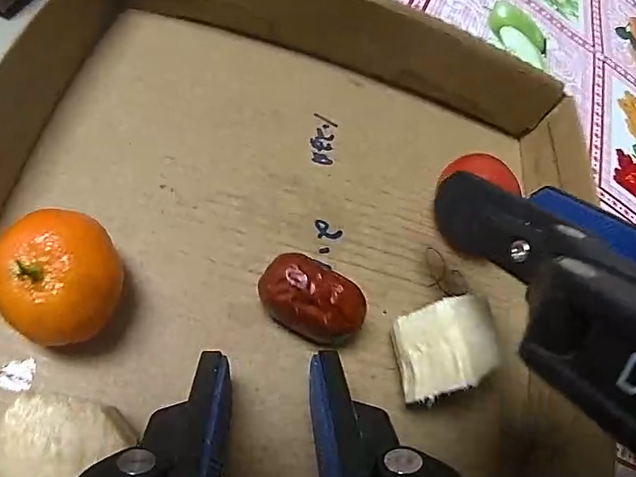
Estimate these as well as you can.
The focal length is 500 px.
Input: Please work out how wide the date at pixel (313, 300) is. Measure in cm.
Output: 2 cm
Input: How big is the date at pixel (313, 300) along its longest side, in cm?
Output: 3 cm
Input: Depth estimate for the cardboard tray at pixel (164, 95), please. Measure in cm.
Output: 17 cm
